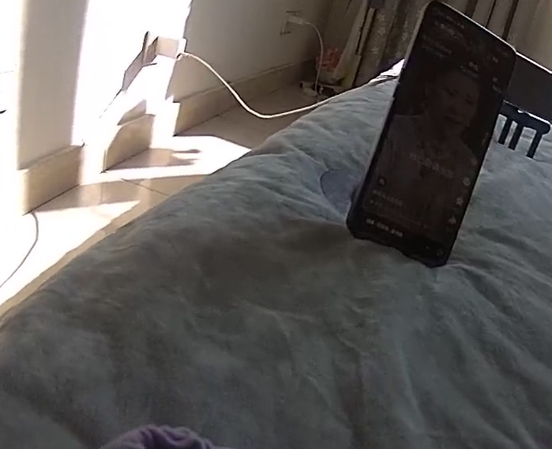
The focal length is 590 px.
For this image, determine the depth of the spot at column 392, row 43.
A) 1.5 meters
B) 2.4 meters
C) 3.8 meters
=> B
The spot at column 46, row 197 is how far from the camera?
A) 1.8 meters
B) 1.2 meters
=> B
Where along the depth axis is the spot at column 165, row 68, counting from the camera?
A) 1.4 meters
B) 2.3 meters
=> A
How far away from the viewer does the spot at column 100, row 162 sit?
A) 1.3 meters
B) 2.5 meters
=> A
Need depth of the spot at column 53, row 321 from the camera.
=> 0.2 meters.
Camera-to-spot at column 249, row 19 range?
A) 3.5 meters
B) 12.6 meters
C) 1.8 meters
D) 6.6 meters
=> C
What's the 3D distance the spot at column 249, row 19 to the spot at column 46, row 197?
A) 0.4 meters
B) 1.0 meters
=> B
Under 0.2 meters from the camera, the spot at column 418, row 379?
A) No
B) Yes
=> A
